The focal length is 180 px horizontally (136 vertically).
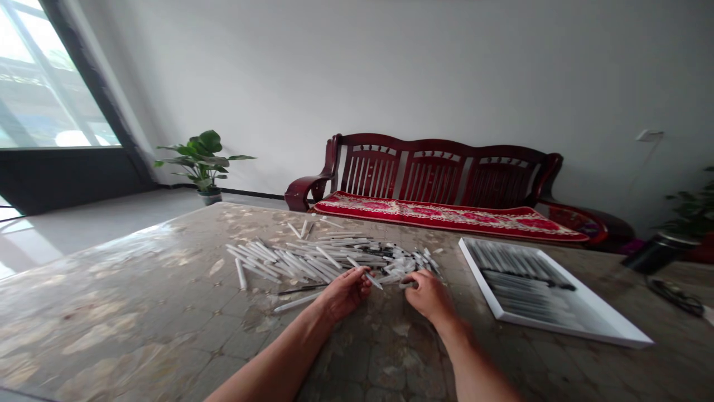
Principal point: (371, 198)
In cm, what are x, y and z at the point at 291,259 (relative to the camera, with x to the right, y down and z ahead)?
(-20.6, 20.9, 45.4)

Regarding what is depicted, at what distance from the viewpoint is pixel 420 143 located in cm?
135.6

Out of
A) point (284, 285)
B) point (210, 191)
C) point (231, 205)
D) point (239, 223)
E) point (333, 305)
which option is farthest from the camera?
point (210, 191)

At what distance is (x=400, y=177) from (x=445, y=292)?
117.8cm

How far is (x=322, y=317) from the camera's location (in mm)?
293

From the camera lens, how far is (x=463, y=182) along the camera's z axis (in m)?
1.406

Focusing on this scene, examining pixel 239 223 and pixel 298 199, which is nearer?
pixel 239 223

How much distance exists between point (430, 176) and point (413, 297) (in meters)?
1.253

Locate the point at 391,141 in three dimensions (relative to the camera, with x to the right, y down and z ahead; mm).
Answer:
(164, -589, 1363)

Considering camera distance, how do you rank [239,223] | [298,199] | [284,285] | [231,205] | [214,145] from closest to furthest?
1. [284,285]
2. [239,223]
3. [231,205]
4. [298,199]
5. [214,145]

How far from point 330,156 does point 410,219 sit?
0.916 meters

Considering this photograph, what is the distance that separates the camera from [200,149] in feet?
4.948

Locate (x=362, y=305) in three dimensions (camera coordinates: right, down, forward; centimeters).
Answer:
(-1.6, 29.4, 36.3)

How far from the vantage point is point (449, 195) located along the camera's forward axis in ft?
4.716

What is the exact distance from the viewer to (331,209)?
3.484ft

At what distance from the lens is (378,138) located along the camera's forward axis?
136.3 cm

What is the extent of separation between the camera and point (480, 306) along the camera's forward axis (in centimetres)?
38.7

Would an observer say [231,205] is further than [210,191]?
No

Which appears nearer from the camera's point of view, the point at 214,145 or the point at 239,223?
the point at 239,223

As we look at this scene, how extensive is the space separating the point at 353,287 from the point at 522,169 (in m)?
1.657

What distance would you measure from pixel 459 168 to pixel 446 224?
695 millimetres

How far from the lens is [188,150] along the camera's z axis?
1335 mm

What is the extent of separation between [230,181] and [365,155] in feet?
4.414
